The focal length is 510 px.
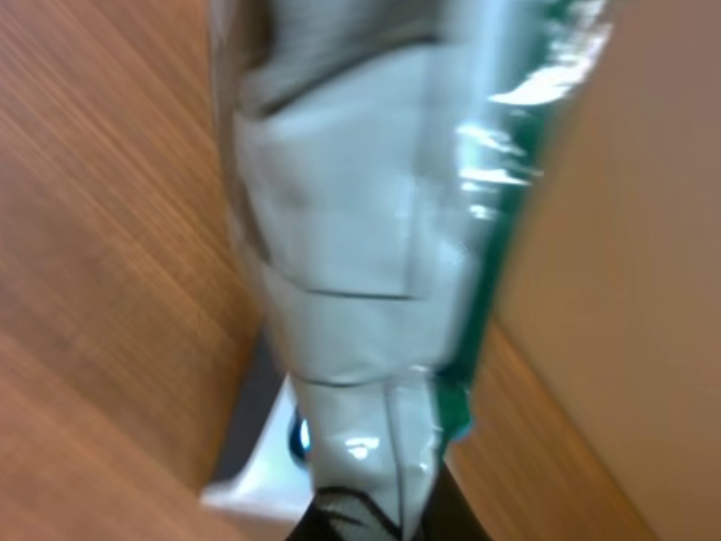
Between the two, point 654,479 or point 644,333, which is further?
point 654,479

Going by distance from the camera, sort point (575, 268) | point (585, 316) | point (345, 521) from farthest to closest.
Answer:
point (585, 316)
point (575, 268)
point (345, 521)

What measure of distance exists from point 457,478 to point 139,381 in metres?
0.220

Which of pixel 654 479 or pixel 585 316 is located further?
pixel 654 479

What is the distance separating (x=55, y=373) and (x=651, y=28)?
302 millimetres

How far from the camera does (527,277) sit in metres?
0.361

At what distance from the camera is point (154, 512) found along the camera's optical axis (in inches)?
9.10

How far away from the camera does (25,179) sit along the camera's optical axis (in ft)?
0.751

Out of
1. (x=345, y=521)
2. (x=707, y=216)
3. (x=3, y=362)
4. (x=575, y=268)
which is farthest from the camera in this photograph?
(x=575, y=268)

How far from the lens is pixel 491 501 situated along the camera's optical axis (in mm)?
359

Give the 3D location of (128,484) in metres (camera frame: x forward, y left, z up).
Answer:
(0.227, 0.102, -0.094)

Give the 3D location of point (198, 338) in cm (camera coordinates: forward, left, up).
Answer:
(25.9, 8.1, -3.4)

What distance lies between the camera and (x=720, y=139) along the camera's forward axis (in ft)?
0.755

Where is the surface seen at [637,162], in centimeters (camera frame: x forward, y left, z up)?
(26.0, -14.9, 5.8)

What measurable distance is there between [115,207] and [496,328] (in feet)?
0.943

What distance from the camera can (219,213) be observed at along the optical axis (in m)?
0.280

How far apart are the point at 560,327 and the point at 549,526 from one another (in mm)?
162

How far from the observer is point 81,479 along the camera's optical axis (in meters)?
0.218

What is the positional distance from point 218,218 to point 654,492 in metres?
0.450

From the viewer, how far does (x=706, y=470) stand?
389mm

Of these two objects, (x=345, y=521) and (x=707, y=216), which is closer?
(x=345, y=521)

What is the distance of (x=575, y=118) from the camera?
264 mm

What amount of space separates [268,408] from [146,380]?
0.067 metres
